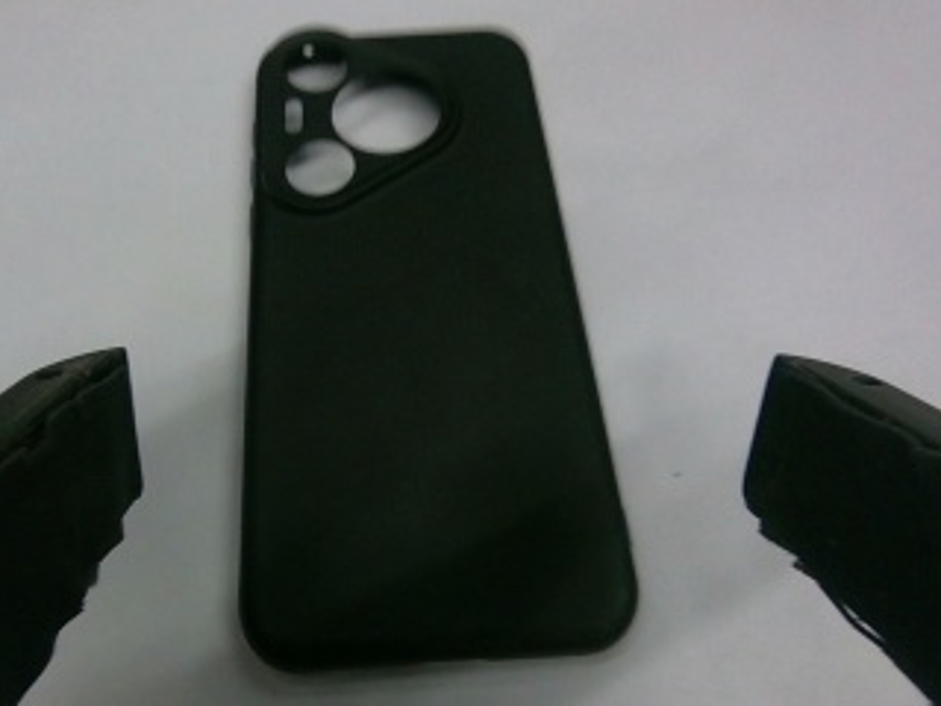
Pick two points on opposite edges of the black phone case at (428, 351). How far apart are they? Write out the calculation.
Actual size ≈ 7.4 cm
Edge pixels: (248, 351), (586, 351)
Apparent size = 586 − 248 = 338 px
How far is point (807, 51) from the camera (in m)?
0.185
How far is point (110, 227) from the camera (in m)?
0.166
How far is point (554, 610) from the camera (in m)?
0.119
